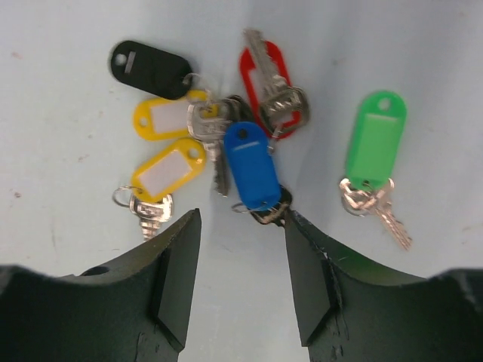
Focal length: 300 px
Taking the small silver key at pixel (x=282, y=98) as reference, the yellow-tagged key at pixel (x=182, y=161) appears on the left side in the photo.
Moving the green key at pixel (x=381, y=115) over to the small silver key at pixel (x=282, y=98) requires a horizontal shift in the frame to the left.
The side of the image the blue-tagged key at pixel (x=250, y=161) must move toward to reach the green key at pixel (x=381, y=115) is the right.
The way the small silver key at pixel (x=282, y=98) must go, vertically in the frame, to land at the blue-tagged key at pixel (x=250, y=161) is down.
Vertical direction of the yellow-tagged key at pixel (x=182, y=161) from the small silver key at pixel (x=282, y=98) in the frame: down
